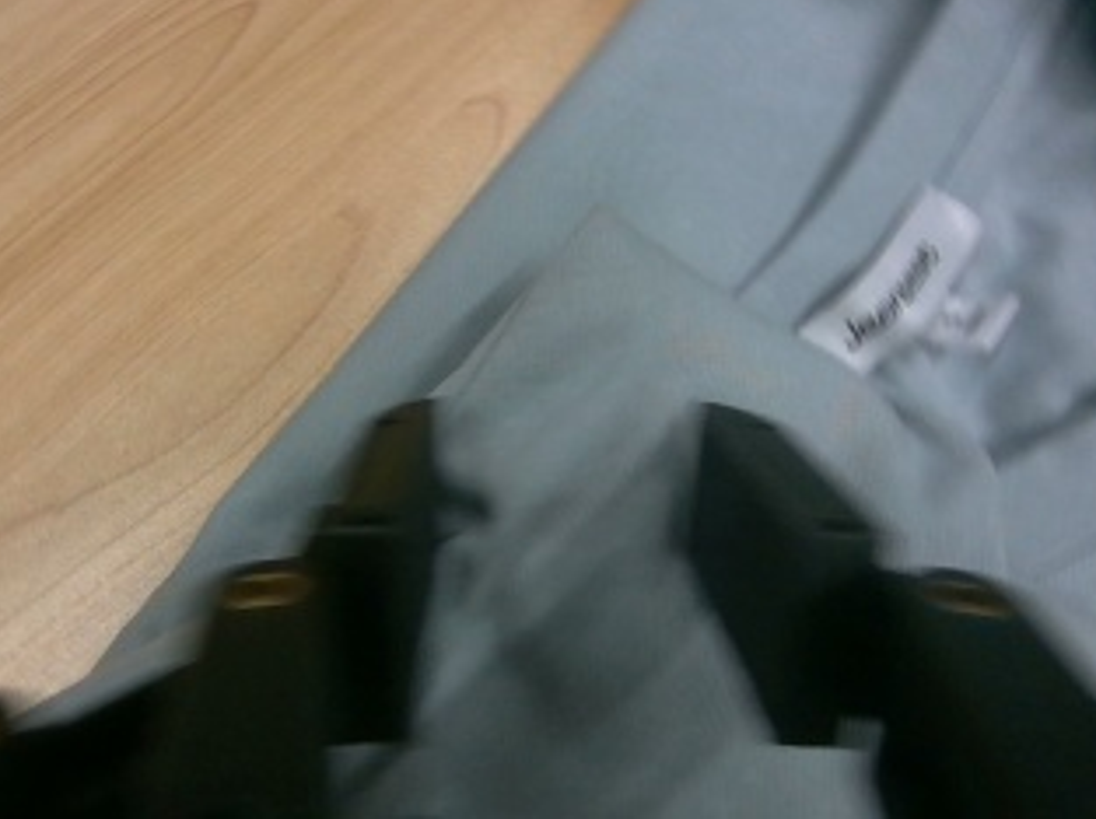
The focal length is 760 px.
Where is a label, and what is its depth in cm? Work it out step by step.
Location: (880, 316)
Opposite edges: (872, 259), (937, 318)
Apparent size = sqrt((937 - 872)^2 + (318 - 259)^2) = 88 px
Actual size: about 1.6 cm
Depth = focal length * actual size / apparent size = 760 * 1.6 / 88 = 13.8 cm
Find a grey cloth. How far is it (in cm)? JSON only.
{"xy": [705, 190], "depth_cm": 15.1}
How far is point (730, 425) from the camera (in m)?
0.094
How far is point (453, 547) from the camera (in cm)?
11.2
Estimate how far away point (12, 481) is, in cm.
14.4
